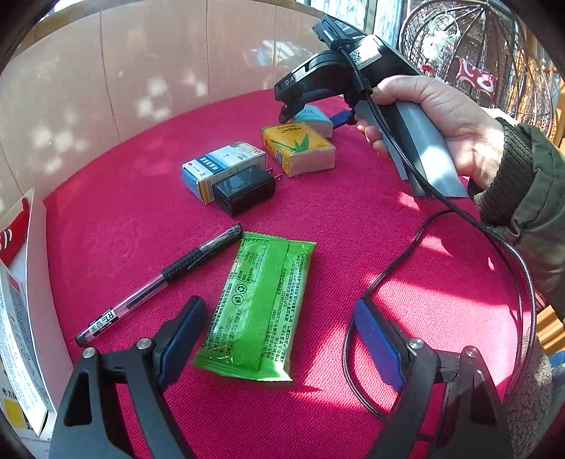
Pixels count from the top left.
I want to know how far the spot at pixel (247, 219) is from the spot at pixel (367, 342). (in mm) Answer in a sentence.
The actual distance between the spot at pixel (247, 219) and the spot at pixel (367, 342) is close to 120 millimeters.

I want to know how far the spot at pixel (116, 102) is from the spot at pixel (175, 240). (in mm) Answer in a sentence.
The actual distance between the spot at pixel (116, 102) and the spot at pixel (175, 240) is close to 285 millimeters.

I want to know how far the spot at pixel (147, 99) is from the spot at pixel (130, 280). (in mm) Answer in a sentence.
The actual distance between the spot at pixel (147, 99) and the spot at pixel (130, 280) is close to 317 millimeters.

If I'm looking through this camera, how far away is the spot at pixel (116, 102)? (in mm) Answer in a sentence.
Relative to the camera, the spot at pixel (116, 102) sits at a depth of 217 millimeters.

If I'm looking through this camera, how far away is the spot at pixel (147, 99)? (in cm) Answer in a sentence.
From the lens, the spot at pixel (147, 99) is about 25.8 centimeters away.

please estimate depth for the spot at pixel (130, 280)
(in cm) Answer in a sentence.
From the lens, the spot at pixel (130, 280) is about 12.5 centimeters away.

